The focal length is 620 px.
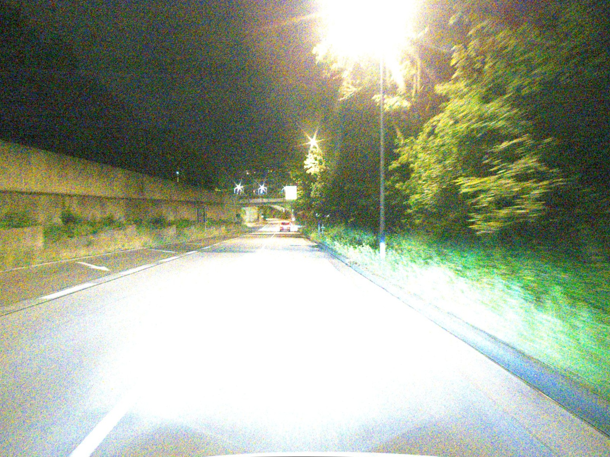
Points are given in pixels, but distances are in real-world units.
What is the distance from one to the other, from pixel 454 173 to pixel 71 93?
47786 mm

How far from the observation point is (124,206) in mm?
43755

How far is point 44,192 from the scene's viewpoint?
2939 cm

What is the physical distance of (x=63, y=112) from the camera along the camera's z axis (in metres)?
54.8

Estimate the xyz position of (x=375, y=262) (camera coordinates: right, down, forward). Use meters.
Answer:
(2.11, 0.97, 18.48)

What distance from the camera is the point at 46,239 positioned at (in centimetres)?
2480

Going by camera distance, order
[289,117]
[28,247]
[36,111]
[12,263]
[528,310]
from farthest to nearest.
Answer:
[289,117], [36,111], [28,247], [12,263], [528,310]

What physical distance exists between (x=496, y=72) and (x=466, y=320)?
6387mm

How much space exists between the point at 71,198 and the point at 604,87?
2814 cm

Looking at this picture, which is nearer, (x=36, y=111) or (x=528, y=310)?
(x=528, y=310)

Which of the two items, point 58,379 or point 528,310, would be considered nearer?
point 58,379

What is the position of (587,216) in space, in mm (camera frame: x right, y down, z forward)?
(4998, -195, 10947)

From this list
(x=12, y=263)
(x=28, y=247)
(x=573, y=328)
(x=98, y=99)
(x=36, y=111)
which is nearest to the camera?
(x=573, y=328)

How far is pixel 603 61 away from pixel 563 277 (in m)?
3.48

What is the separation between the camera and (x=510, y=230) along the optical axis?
1325cm

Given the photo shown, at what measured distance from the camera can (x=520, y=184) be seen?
36.4 feet

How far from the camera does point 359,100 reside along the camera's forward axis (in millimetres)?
28541

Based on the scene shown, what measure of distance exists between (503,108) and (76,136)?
64.6 m

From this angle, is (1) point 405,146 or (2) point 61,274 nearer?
(2) point 61,274

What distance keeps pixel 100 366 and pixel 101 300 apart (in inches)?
230

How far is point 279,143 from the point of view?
66.3 meters

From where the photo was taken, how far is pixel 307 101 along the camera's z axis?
6481cm

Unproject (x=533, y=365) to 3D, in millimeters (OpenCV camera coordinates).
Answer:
(2275, 1301, 6150)
